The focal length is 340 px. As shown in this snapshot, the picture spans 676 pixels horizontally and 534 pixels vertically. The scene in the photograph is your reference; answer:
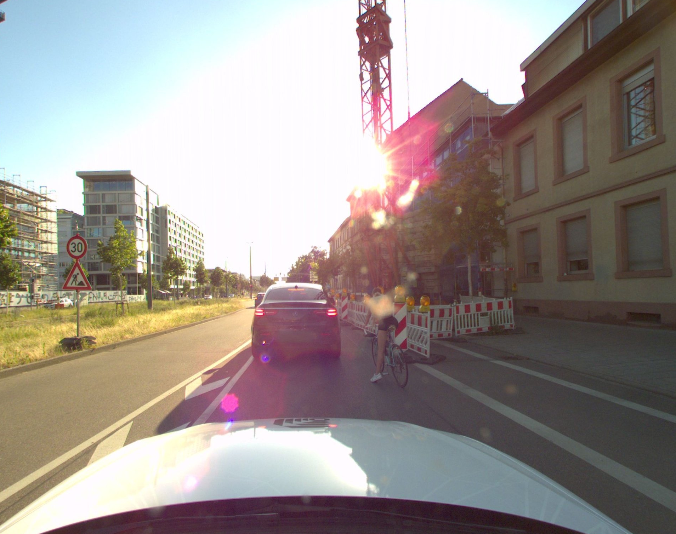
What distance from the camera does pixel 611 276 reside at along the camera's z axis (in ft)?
39.1

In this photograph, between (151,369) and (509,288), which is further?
(509,288)

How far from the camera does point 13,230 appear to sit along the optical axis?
10.4 metres

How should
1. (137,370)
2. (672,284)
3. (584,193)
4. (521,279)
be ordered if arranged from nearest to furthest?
(137,370) < (672,284) < (584,193) < (521,279)

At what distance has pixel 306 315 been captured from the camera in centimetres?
707

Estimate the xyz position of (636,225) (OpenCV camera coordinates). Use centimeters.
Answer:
(863, -116, 1139)

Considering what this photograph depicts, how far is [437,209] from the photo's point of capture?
12.9 metres

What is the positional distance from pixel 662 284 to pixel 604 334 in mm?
2210

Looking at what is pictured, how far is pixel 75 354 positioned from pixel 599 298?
50.6 ft

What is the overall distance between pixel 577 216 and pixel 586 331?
176 inches

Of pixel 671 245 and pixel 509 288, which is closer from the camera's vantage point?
pixel 671 245

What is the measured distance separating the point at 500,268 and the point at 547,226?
93.6 inches

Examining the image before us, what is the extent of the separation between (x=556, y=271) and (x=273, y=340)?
11.9 m

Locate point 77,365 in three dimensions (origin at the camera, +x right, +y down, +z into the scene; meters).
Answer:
(-5.58, 2.06, 6.58)

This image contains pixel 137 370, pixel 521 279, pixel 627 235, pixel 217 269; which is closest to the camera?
pixel 137 370

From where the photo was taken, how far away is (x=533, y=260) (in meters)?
15.5

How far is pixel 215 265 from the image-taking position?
48980 mm

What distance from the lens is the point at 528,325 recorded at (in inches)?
492

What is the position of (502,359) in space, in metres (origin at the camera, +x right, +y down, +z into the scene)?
(3.50, 2.02, 7.89)

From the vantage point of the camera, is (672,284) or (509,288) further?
(509,288)

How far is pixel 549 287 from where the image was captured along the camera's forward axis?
14393mm

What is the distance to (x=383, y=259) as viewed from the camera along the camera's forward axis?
670 inches

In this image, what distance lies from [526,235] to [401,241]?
5.21m
